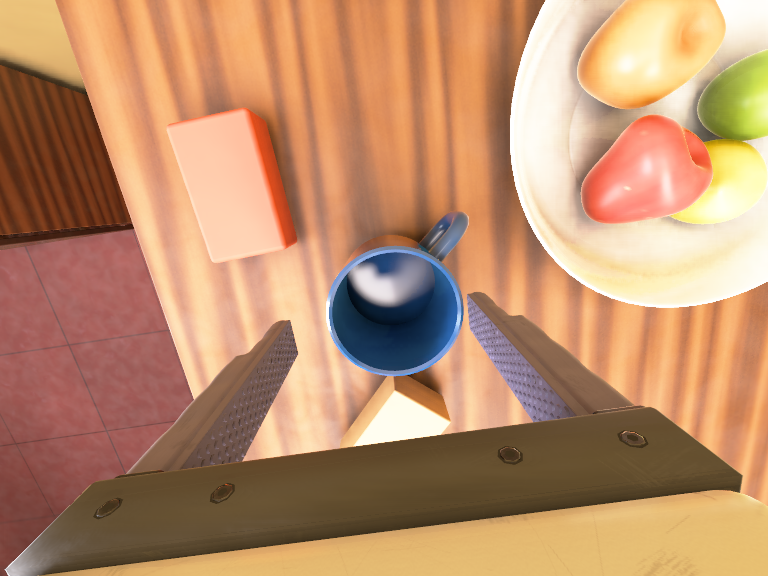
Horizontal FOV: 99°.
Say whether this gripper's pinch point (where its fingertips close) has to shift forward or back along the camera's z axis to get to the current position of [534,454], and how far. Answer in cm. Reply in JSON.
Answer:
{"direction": "back", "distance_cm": 14.2}

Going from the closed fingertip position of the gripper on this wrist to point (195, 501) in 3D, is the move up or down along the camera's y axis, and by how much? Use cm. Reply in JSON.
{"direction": "down", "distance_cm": 2.0}

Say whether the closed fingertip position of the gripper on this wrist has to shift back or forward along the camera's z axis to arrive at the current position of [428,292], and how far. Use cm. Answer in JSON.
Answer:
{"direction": "forward", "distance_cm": 8.8}

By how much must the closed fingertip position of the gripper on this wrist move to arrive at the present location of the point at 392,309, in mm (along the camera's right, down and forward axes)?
(10, -3, 91)

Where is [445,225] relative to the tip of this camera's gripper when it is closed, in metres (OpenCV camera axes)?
(0.049, -0.071, 0.047)

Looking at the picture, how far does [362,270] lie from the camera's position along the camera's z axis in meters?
0.29

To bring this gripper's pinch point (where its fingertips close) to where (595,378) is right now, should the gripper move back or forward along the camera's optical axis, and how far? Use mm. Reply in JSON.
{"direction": "back", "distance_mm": 105}

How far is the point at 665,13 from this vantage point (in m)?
0.18

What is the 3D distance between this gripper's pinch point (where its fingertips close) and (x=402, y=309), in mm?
93

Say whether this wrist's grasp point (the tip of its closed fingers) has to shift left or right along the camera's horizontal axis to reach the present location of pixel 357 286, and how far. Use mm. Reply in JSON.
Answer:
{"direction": "left", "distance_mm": 21}

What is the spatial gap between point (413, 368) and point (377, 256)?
0.10 meters

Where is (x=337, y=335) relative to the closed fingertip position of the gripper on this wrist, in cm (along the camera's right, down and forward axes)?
(-2.9, 0.9, 1.3)

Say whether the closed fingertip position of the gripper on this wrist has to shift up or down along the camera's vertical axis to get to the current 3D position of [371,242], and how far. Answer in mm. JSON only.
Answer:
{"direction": "up", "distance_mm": 57}

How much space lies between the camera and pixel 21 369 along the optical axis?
3.902ft

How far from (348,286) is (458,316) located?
0.368ft

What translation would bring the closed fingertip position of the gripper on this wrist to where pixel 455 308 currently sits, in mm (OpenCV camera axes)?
(50, -9, 14)

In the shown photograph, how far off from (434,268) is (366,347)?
86 mm

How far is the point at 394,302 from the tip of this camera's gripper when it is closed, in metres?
0.09

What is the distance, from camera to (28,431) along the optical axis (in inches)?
49.52

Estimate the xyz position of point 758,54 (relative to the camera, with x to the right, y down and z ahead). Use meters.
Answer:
(0.248, -0.154, 0.218)
